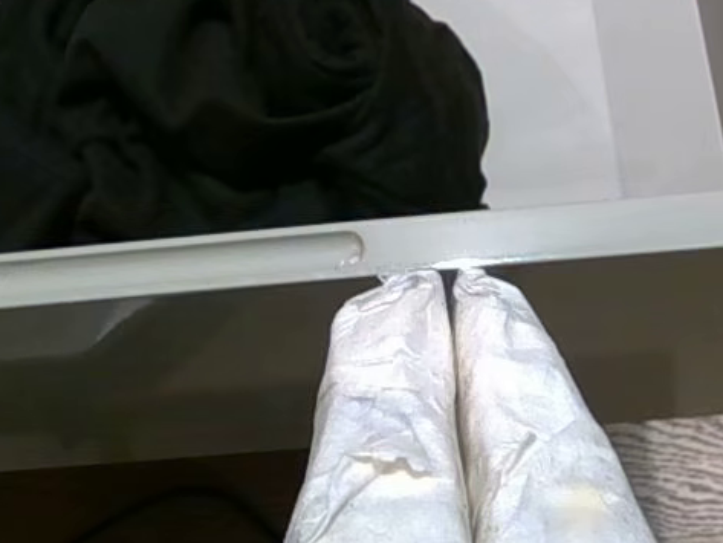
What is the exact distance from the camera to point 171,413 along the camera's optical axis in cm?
42.9

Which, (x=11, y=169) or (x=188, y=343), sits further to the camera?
(x=11, y=169)

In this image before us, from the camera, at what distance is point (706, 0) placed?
1.815ft

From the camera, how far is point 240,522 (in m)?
0.878

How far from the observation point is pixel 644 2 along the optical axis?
1.894ft

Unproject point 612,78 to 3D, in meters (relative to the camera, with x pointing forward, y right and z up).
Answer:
(0.563, 0.141, 0.106)

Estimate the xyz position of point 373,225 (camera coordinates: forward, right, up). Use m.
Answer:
(0.311, 0.004, 0.013)

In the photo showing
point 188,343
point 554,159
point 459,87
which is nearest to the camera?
point 188,343

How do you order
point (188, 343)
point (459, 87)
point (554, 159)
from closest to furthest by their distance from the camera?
1. point (188, 343)
2. point (459, 87)
3. point (554, 159)

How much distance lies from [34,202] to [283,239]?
18.8cm

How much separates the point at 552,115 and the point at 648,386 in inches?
7.50

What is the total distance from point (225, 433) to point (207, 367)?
0.327 ft

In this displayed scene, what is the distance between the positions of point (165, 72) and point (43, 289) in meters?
0.131

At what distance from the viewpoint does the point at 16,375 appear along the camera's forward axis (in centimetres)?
37.0

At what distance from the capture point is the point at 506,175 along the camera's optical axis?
0.553m

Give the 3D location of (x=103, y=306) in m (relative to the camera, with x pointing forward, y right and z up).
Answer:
(0.316, -0.082, -0.012)

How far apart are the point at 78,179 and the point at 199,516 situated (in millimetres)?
508

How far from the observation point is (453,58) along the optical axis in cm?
45.3

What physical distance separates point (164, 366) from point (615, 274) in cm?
16.9

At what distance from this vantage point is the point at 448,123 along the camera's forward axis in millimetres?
434

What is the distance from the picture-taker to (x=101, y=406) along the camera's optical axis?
1.357ft
